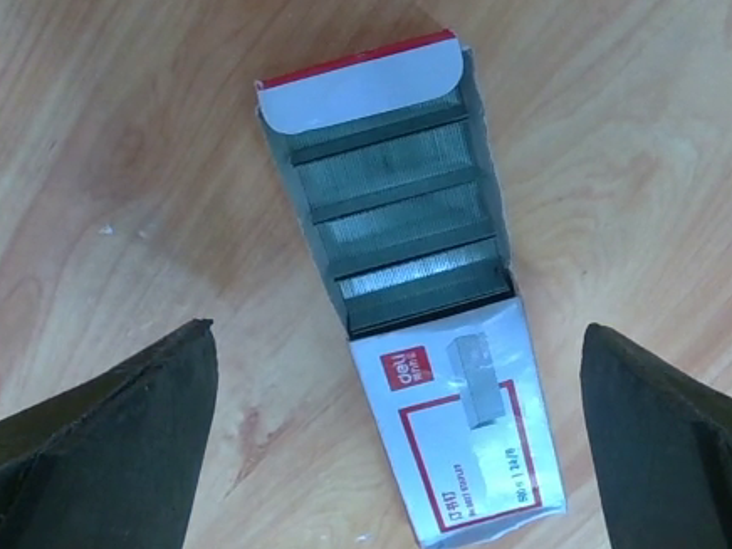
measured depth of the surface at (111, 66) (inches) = 5
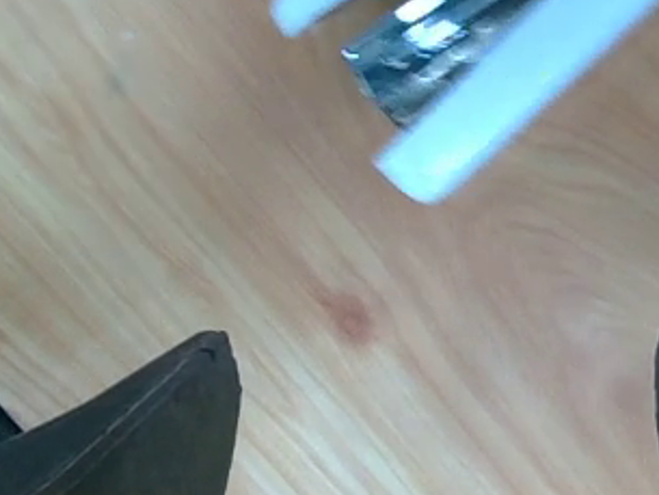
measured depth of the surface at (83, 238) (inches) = 11
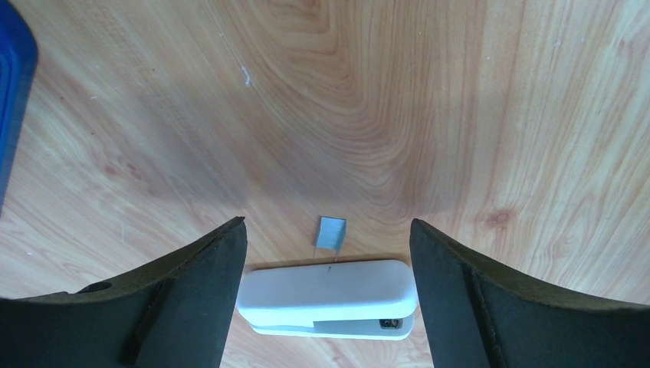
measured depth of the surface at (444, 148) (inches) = 5
